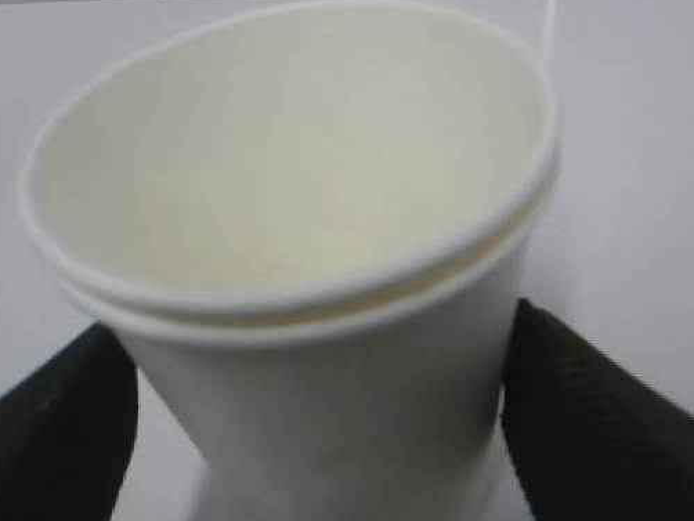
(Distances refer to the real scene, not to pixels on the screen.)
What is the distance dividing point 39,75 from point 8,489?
301mm

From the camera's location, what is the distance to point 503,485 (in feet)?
0.47

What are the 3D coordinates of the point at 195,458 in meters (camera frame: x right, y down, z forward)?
(-0.034, 0.045, 0.157)

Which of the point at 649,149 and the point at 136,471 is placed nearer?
the point at 136,471

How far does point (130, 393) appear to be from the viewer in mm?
118

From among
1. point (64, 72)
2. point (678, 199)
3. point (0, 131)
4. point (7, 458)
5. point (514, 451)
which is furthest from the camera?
point (64, 72)

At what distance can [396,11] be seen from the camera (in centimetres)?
11.0

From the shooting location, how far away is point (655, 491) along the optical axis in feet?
0.25

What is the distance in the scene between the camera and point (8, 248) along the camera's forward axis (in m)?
0.23

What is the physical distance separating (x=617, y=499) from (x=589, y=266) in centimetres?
10.7

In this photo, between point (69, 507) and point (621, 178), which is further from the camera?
point (621, 178)

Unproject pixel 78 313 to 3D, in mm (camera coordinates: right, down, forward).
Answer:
(-78, 15, 198)

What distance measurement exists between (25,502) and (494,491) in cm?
9.2

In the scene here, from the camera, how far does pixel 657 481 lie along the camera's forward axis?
0.247ft

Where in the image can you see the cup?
(296, 264)

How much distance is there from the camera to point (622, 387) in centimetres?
9.3

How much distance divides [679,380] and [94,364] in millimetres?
123

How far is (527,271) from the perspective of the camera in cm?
18.5
